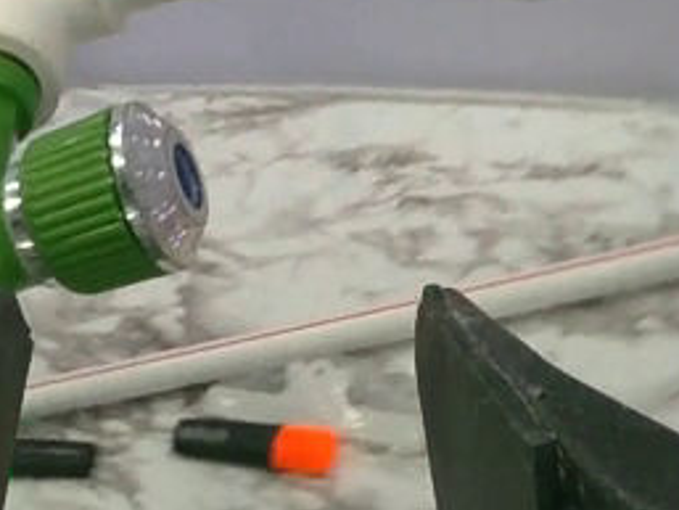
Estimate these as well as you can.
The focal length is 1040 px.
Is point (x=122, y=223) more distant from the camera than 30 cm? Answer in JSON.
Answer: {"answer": false}
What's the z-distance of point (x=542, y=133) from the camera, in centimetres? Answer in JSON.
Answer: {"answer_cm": 80.3}
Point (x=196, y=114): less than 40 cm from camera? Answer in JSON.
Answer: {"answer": false}
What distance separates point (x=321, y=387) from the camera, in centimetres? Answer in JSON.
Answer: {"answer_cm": 64.8}
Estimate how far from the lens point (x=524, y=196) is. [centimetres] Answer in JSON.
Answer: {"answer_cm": 75.6}
